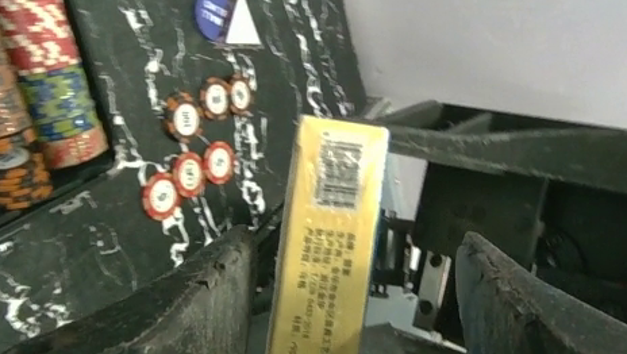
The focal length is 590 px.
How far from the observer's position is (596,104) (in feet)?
2.314

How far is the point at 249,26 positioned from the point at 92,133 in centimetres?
23.5

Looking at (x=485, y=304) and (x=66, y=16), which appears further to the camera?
(x=66, y=16)

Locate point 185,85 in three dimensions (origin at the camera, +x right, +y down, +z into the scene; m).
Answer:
(-0.110, -0.079, 0.515)

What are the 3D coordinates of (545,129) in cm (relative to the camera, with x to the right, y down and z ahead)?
(8.5, -1.8, 20.7)

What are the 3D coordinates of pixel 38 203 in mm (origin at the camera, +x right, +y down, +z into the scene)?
(-163, 15, 361)

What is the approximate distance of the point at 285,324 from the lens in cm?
13.2

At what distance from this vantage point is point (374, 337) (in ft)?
0.668

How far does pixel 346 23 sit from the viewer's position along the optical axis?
2.455 feet

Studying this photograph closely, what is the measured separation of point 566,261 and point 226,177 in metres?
0.393

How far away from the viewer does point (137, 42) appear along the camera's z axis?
46.6 centimetres

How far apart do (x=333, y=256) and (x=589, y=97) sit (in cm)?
67.7

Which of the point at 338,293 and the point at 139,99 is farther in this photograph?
the point at 139,99

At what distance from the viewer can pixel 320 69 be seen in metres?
0.702

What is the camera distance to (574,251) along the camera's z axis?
0.703 ft

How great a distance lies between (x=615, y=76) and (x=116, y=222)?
1.907 feet

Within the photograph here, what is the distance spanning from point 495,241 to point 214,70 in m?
0.381

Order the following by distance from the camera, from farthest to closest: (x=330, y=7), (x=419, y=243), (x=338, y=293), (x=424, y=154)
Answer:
(x=330, y=7) > (x=419, y=243) > (x=424, y=154) > (x=338, y=293)

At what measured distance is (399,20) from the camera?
77.1cm

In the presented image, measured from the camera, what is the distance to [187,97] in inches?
20.05

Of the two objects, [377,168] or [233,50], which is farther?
[233,50]

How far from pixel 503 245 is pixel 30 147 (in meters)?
0.276

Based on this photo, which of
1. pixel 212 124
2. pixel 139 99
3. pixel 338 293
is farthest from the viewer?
pixel 212 124
